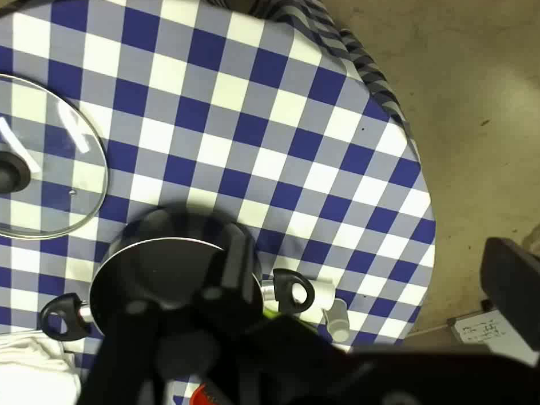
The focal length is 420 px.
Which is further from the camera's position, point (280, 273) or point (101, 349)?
point (280, 273)

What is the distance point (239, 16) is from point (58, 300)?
1.474 ft

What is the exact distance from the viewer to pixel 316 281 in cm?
70.3

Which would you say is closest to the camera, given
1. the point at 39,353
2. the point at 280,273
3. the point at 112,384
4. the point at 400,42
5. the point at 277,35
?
the point at 112,384

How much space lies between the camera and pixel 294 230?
0.660m

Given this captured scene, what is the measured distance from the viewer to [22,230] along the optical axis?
0.648 meters

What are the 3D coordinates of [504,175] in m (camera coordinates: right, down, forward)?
(0.865, -0.101, 1.518)

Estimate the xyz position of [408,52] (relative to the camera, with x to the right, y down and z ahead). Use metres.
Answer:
(0.426, -0.463, 1.281)

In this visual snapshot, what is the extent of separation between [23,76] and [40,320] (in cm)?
32.6

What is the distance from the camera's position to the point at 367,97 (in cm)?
56.0

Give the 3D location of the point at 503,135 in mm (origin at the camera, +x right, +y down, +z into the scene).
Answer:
(813, -235, 1434)

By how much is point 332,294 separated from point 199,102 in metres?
0.366

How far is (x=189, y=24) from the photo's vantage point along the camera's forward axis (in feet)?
1.674

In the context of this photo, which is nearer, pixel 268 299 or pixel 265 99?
pixel 265 99

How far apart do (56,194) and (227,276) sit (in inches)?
22.64

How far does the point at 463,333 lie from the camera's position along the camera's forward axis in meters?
1.820

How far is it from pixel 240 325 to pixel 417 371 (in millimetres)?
42

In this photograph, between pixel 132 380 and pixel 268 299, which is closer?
pixel 132 380

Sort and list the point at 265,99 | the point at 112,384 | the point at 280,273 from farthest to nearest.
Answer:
1. the point at 280,273
2. the point at 265,99
3. the point at 112,384

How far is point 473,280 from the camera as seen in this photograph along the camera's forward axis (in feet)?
5.828

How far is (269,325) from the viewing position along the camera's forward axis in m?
0.095

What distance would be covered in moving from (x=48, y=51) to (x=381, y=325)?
26.70 inches

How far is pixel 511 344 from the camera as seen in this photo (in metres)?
1.654
